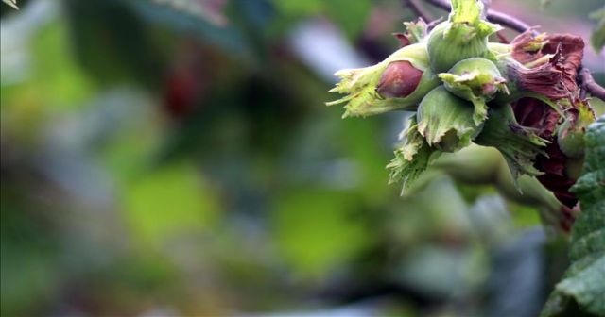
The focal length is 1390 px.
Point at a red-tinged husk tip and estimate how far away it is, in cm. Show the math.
Position in the image: (548, 63)
Opposite edges: (512, 41), (577, 83)
Size in the image = √((577 - 512)² + (83 - 41)²) = 77 px
Physical size ≈ 2.8 cm
Depth = focal length · physical size / size in the image = 1390 · 2.8 / 77 = 50.5 cm
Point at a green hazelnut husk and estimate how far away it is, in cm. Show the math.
Position in the image: (386, 83)
Opposite edges: (327, 105), (429, 68)
Size in the image = √((429 - 327)² + (105 - 68)²) = 109 px
Physical size ≈ 3.8 cm
Depth = focal length · physical size / size in the image = 1390 · 3.8 / 109 = 48.5 cm
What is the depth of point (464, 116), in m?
0.484
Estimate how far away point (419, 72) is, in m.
0.492
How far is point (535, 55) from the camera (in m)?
0.499
